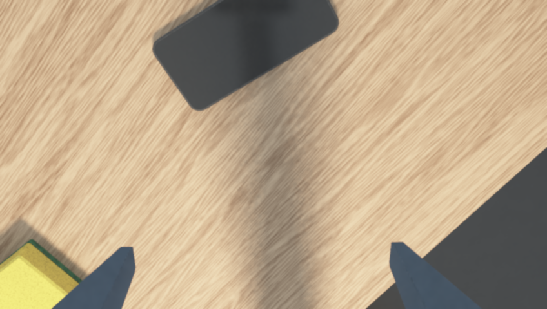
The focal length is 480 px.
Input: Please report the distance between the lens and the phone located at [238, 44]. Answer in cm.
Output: 39.7cm
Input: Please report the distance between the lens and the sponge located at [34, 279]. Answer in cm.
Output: 45.2cm
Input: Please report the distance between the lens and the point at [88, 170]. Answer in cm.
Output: 44.4cm
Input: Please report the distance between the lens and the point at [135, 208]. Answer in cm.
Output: 46.1cm
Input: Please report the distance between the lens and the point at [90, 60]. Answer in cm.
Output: 40.5cm
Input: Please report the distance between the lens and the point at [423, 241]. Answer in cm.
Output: 49.0cm
